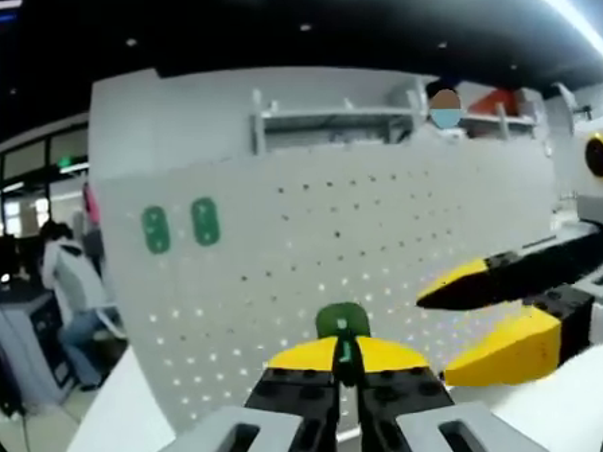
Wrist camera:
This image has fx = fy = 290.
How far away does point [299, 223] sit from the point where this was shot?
28.6 centimeters
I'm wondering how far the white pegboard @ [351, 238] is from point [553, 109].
583.3 centimeters
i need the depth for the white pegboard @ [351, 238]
30.1 centimeters
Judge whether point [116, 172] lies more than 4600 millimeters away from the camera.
no
